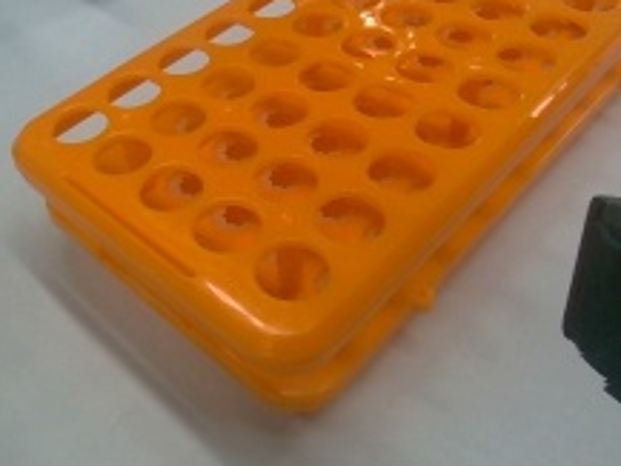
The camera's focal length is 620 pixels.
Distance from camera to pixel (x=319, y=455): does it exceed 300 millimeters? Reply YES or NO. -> NO
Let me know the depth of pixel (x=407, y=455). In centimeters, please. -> Roughly 17.3 centimeters.
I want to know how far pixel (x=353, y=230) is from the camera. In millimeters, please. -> 168 millimeters, roughly.
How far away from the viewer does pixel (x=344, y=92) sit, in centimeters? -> It's roughly 19.8 centimeters from the lens.
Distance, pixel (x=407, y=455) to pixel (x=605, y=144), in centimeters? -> Around 15.3 centimeters, point to point.
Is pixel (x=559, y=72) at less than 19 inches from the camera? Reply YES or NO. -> YES
